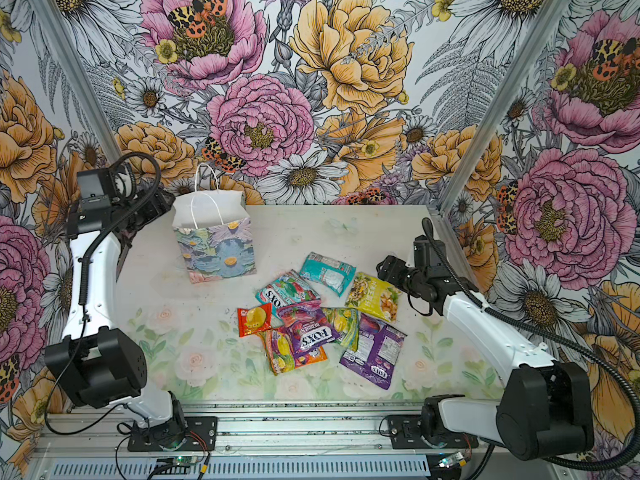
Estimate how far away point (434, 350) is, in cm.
88.7
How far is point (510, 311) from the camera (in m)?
0.93
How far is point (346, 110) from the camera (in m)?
0.98
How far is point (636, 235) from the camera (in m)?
0.61
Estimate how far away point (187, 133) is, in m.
1.03
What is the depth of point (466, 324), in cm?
55.5
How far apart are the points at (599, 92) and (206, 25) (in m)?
0.90
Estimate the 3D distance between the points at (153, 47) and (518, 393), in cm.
105.1
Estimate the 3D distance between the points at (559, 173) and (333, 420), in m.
0.81
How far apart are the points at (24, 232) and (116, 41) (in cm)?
53.3
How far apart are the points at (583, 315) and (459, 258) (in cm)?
43.4
